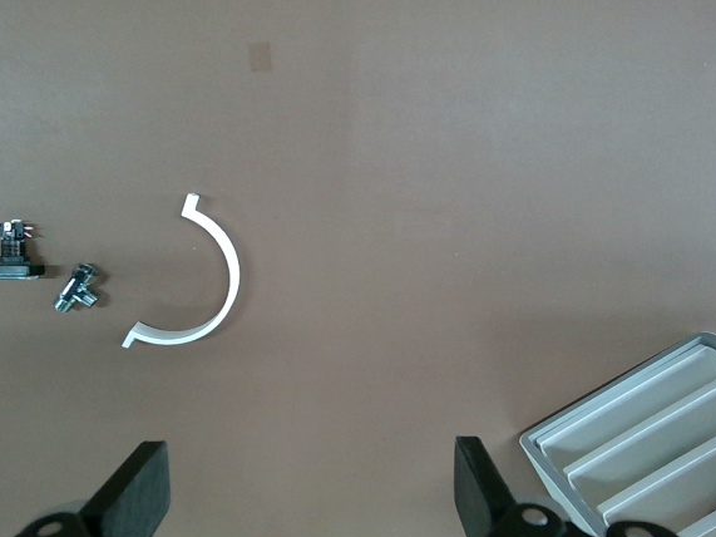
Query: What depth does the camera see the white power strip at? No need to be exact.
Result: no white power strip in view
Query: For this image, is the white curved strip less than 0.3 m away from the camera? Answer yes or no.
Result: no
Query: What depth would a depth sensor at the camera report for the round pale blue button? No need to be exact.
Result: not in the image
